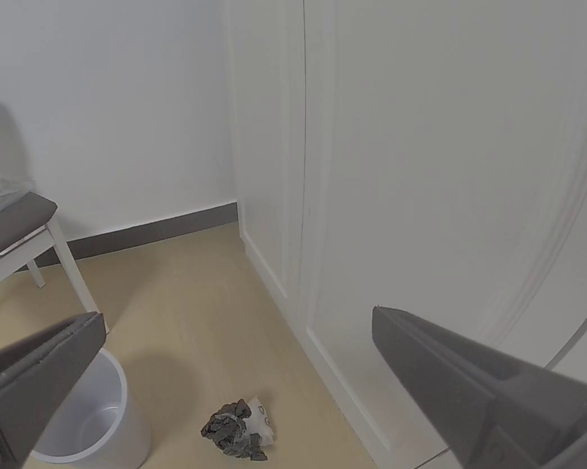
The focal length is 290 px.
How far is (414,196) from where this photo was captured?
0.949ft

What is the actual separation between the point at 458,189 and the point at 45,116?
1.012m

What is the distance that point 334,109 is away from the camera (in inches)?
13.75

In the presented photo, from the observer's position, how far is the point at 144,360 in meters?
0.695

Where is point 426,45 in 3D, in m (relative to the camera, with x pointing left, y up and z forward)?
(-0.121, 0.151, 0.208)

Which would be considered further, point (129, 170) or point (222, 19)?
point (129, 170)

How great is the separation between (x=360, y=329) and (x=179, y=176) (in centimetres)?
80.2

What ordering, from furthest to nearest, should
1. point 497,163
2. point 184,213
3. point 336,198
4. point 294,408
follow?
point 184,213
point 294,408
point 336,198
point 497,163

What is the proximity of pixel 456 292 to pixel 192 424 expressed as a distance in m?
0.612

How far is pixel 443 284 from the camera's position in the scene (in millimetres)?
290

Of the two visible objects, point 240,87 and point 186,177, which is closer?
point 240,87

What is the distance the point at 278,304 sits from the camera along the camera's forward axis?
0.847m

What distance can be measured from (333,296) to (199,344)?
447 mm

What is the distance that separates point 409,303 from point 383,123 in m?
0.205

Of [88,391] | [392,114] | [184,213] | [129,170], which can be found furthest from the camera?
[184,213]

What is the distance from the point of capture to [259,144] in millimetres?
601

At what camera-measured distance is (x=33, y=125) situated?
615 mm

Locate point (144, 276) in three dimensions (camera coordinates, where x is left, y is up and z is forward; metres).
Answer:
(0.508, -0.162, 0.932)

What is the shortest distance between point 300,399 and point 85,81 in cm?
104.5

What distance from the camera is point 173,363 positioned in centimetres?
70.4

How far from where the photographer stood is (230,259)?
1042mm

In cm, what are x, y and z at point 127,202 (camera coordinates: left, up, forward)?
(59.3, 9.7, 92.9)

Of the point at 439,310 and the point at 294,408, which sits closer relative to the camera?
the point at 439,310
